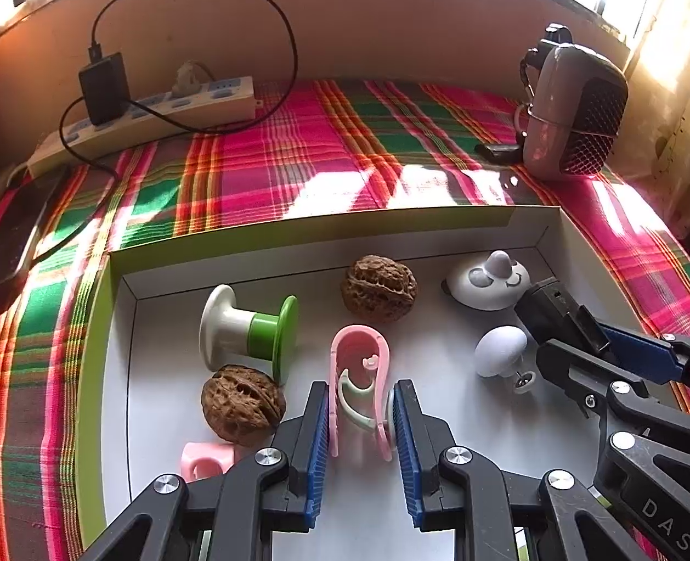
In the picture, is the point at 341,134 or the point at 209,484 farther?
the point at 341,134

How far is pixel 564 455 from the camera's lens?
11.2 centimetres

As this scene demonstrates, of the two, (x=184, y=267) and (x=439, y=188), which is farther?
(x=439, y=188)

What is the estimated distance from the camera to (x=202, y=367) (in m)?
0.130

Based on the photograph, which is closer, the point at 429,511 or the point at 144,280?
the point at 429,511

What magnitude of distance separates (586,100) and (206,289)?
0.971 ft

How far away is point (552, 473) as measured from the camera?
0.060 metres

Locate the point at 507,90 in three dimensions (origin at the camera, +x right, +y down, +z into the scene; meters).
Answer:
(0.252, -0.308, 0.430)

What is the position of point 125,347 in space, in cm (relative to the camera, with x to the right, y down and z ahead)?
(-9.8, 2.8, 12.6)

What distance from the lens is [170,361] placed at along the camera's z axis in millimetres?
130

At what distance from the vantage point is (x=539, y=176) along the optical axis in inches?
9.89

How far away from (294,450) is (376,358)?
0.051 metres

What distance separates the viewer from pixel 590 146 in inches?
8.69

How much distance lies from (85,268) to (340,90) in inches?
12.70

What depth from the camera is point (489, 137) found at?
307 millimetres

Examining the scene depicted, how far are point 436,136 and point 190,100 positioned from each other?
235 mm

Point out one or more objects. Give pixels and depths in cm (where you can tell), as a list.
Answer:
- phone [12,245]
- power strip [196,112]: 25.8 cm
- pink clip [361,366]: 12.2 cm
- white mushroom-shaped knob [498,349]: 12.2 cm
- black charger [103,89]
- white-and-green spool [251,330]: 11.5 cm

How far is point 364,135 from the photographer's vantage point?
27.5 centimetres
